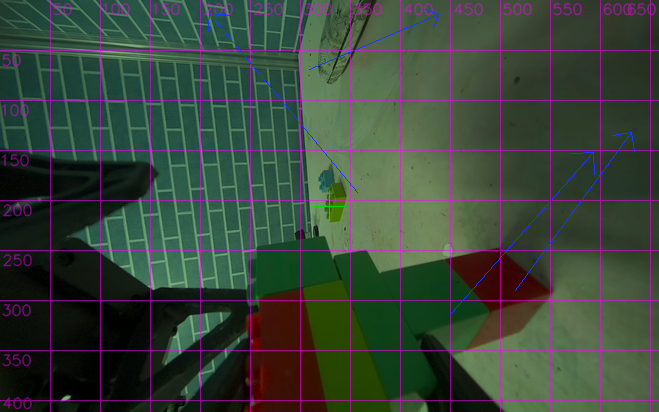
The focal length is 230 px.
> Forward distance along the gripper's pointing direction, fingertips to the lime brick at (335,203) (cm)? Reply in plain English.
The lime brick at (335,203) is 28.1cm ahead.
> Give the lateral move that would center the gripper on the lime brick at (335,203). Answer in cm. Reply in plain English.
My estimate is 0.2cm to the right.
